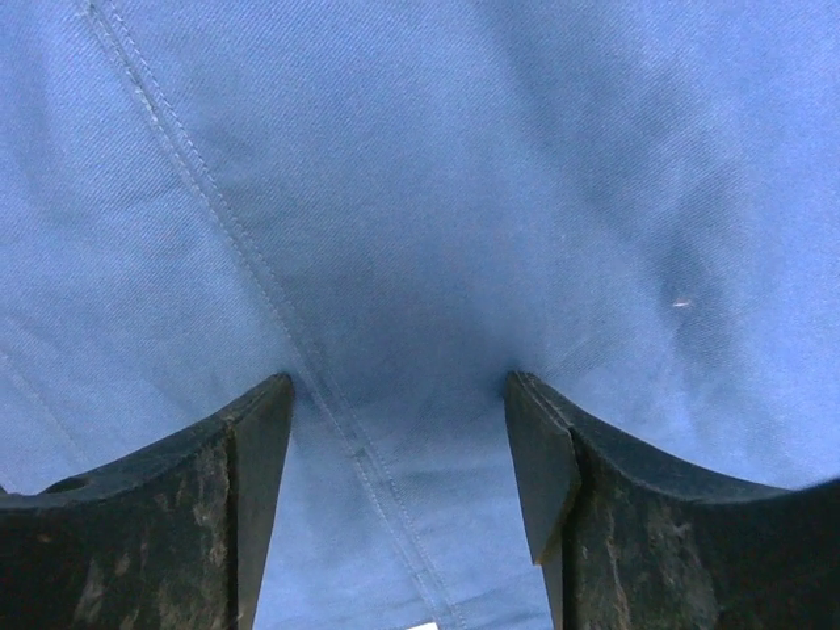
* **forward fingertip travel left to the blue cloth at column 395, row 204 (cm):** 2
